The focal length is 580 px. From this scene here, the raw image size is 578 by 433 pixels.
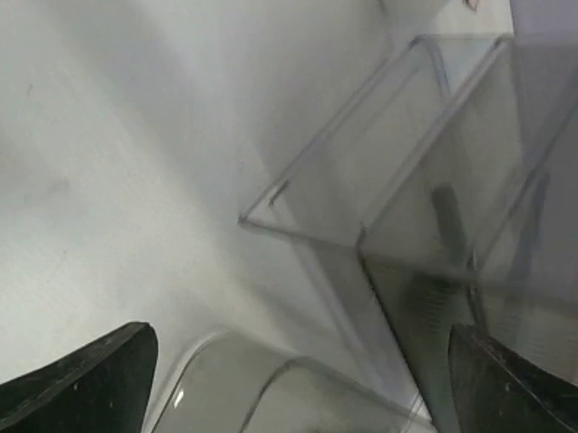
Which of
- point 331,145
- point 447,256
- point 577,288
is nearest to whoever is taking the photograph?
point 577,288

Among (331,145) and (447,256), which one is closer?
(447,256)

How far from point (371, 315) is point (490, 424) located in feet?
0.88

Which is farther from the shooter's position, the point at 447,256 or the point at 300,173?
the point at 300,173

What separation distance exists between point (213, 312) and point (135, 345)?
137 mm

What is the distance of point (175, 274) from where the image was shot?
0.827 ft

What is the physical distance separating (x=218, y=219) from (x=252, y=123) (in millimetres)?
48

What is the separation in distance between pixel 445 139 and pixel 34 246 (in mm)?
187

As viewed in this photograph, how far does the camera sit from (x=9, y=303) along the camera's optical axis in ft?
0.66

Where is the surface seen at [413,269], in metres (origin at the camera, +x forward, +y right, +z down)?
(0.223, 0.048, 0.021)

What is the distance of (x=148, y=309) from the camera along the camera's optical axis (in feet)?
0.80

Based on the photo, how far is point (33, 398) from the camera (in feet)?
0.31

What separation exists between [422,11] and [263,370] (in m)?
0.24

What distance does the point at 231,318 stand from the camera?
0.919 feet

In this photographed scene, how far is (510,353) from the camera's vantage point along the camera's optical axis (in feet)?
0.37

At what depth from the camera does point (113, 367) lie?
0.12 meters

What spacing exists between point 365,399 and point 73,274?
238 mm

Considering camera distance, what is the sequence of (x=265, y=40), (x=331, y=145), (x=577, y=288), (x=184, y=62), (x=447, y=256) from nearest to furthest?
1. (x=577, y=288)
2. (x=447, y=256)
3. (x=184, y=62)
4. (x=265, y=40)
5. (x=331, y=145)

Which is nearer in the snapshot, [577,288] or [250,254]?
[577,288]

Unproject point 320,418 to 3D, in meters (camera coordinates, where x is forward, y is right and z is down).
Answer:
(0.349, 0.019, 0.125)

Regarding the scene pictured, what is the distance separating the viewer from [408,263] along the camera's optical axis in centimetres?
22.4

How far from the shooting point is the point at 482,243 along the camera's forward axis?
0.711 feet

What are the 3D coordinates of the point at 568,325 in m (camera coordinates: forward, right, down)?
(0.198, 0.099, 0.039)
